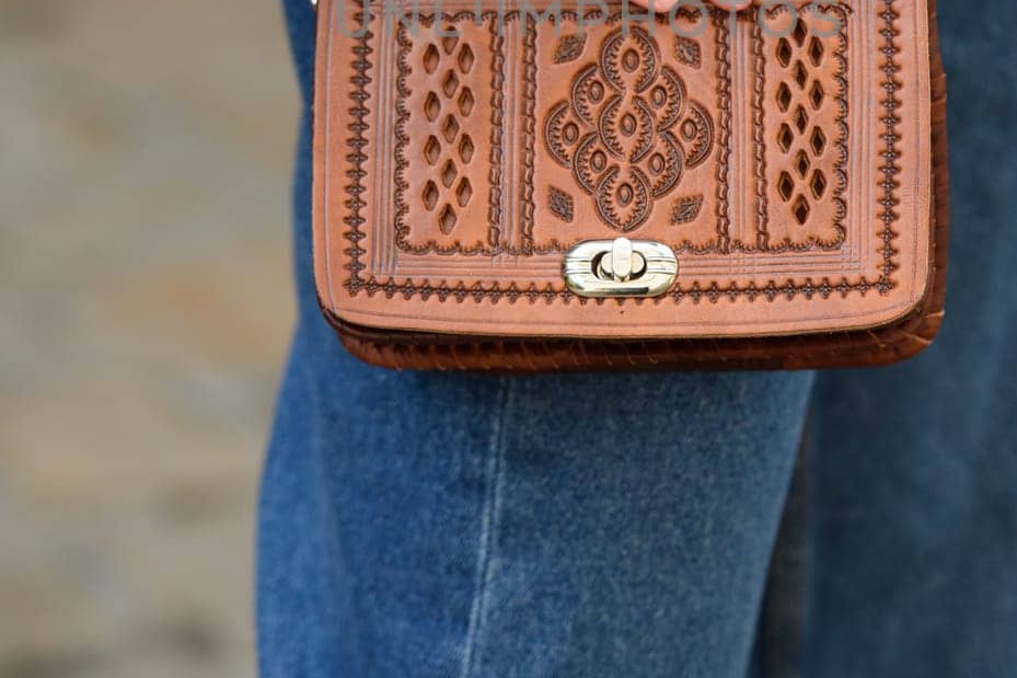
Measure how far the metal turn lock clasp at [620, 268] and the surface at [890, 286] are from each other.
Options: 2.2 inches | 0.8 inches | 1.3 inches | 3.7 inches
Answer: 3.7 inches
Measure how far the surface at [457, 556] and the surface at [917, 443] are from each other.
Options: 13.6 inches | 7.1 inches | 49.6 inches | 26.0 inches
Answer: 13.6 inches
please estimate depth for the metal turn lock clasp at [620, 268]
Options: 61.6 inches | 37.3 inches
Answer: 37.3 inches
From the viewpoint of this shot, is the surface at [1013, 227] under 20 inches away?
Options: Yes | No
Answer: No
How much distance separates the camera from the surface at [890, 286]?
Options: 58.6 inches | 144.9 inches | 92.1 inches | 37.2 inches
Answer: 37.2 inches
